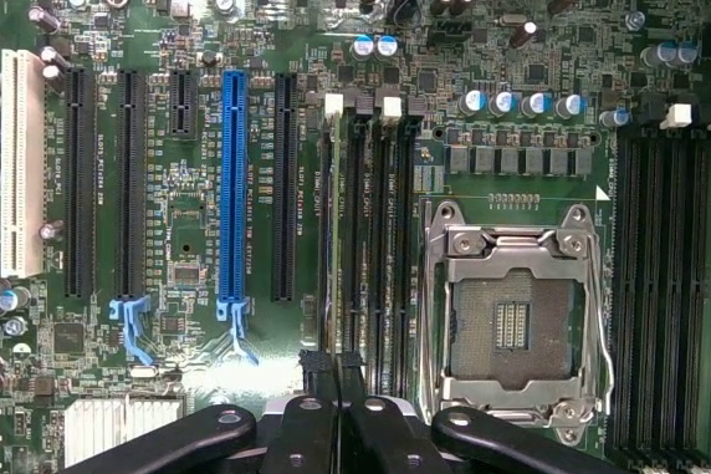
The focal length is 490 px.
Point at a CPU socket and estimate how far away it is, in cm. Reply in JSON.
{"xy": [510, 317], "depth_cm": 20.2}
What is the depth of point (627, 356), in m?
0.205
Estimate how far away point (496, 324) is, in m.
0.202
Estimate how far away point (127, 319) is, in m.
0.186
